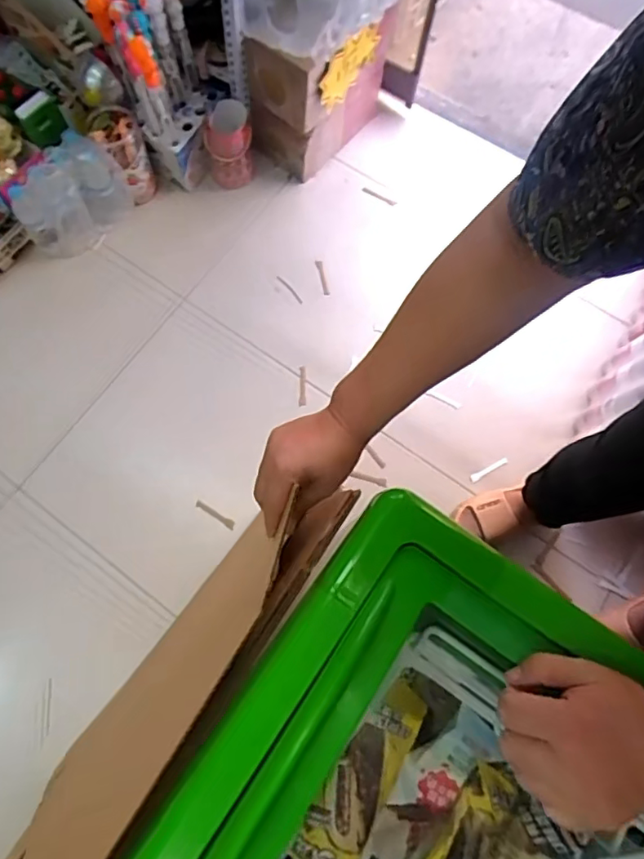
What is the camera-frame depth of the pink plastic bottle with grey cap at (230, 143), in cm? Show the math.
Opposite edges: (226, 98), (228, 189)
Physical size across the view ≈ 23.8 cm
Size in pixels = sqrt((228 - 226)^2 + (189 - 98)^2) = 91 px
Focal length ≈ 550 px
Distance = focal length * physical size / size in pixels = 550 * 23.8 / 91 = 143.8 cm
